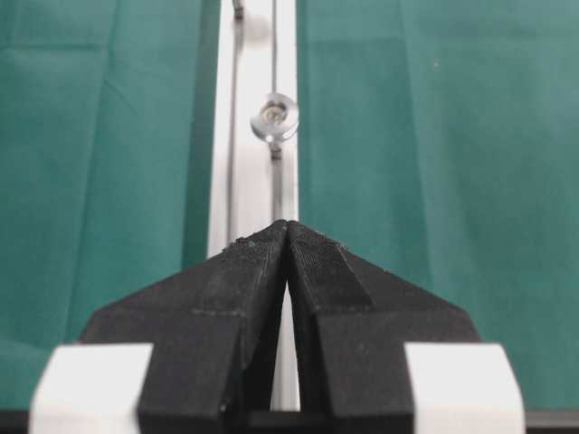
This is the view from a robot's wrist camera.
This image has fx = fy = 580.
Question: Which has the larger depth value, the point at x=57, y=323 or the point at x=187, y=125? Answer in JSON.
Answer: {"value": "point at x=187, y=125"}

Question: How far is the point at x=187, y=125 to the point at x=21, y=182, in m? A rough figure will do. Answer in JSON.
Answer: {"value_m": 0.13}

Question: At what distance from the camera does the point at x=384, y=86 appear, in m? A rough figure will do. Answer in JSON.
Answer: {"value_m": 0.45}

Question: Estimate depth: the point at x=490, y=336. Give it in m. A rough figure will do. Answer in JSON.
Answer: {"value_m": 0.37}

